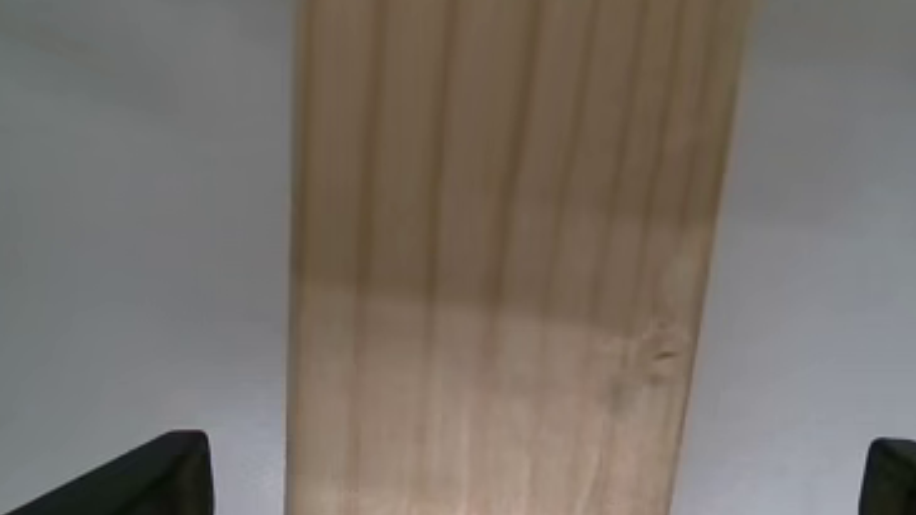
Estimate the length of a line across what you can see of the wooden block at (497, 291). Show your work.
Actual size ≈ 3.5 cm
Edge pixels: (295, 286), (701, 298)
Size in pixels = √((701 − 295)² + (298 − 286)²) = 406 px
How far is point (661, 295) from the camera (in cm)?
8.3
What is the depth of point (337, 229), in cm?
8.4
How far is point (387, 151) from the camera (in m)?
0.082
